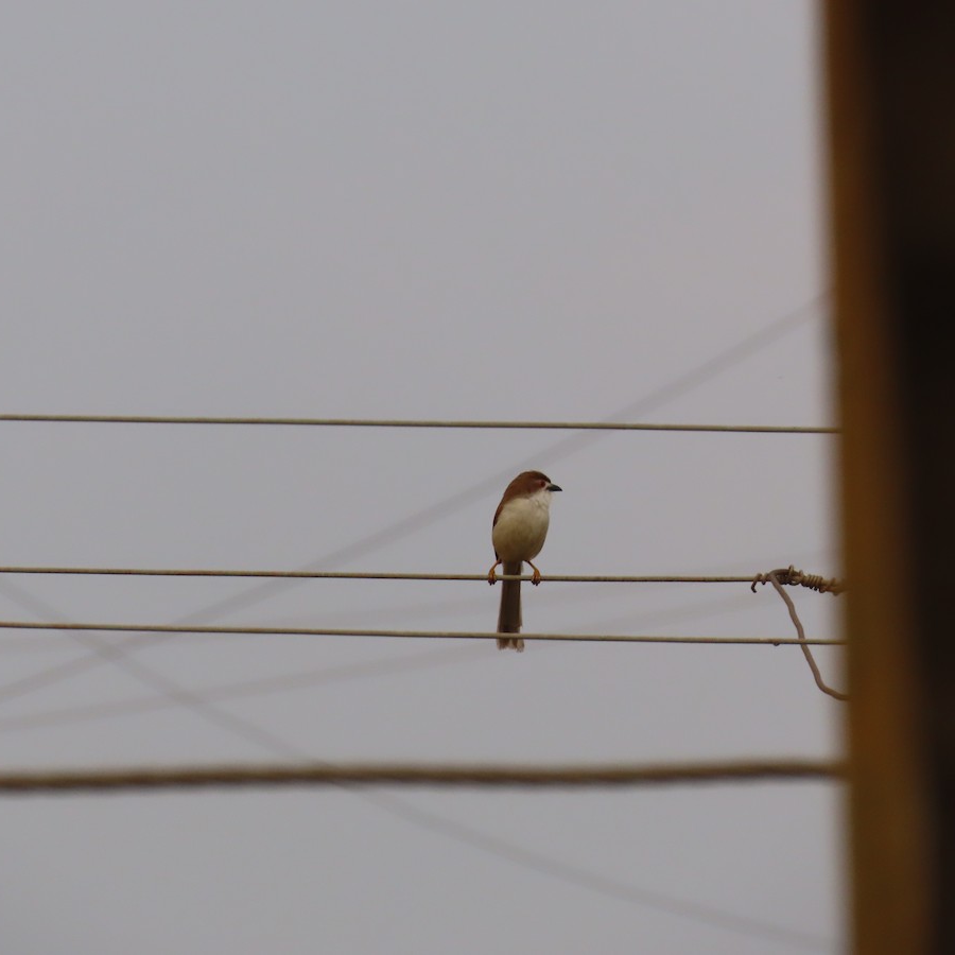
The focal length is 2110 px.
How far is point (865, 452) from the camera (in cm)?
79.7
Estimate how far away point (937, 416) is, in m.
0.799
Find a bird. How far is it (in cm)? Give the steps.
Location: (518, 545)
Opposite edges: (503, 648), (530, 471)
Size in pixels = sqrt((530 - 503)^2 + (648 - 471)^2) = 179 px
Actual size ≈ 16.5 cm
Depth = focal length * actual size / size in pixels = 2110 * 16.5 / 179 = 194.5 cm
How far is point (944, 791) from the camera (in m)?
0.799
